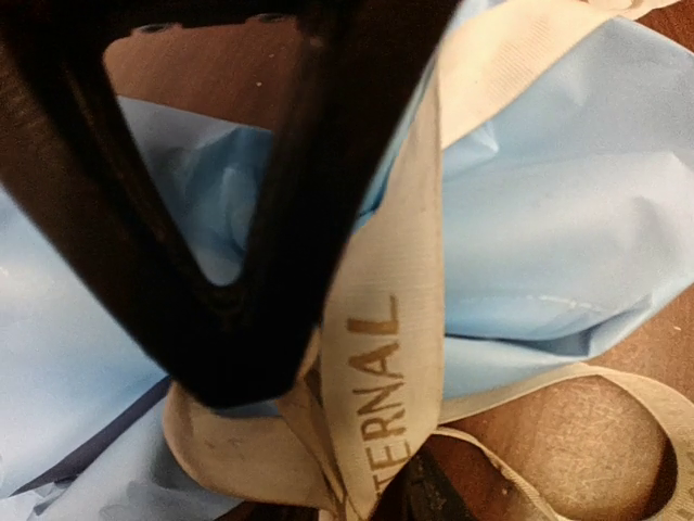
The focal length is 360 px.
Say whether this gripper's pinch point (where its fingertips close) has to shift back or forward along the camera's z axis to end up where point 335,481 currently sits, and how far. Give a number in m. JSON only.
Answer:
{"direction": "back", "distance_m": 0.023}

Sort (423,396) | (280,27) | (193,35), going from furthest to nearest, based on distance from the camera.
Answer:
(193,35), (280,27), (423,396)

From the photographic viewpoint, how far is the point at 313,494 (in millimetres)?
70

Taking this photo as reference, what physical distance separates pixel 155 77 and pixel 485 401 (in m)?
0.28

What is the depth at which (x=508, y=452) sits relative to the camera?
9.6 cm

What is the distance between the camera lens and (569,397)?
94 millimetres

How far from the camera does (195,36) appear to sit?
0.21m

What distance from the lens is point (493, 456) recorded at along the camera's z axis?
9.7cm

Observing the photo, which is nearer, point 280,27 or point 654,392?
point 654,392

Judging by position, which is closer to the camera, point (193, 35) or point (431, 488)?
point (431, 488)

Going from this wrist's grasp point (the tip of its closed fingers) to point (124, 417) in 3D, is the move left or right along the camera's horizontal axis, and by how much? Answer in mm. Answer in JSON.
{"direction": "left", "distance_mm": 74}

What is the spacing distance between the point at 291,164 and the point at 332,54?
0.040ft

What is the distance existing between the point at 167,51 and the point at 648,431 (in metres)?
0.35

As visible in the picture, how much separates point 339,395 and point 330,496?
0.100 feet

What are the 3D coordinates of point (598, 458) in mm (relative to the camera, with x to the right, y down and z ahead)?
(75, 58, 86)

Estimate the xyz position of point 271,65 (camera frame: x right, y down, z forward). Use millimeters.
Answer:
(-46, -112, 173)

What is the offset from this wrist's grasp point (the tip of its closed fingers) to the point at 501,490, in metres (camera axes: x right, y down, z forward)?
(0.045, 0.015, 0.001)

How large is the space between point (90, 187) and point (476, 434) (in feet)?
0.37

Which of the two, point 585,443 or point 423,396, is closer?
point 423,396

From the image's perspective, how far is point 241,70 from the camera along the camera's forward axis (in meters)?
0.18

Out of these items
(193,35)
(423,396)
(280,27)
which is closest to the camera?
(423,396)

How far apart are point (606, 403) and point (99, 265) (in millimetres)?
128

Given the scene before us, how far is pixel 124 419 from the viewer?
0.09 m

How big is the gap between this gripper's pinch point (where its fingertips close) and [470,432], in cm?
3.5

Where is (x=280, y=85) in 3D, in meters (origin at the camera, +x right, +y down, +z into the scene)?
(-0.038, -0.094, 0.166)

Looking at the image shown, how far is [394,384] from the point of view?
6.2cm

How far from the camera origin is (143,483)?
3.02 inches
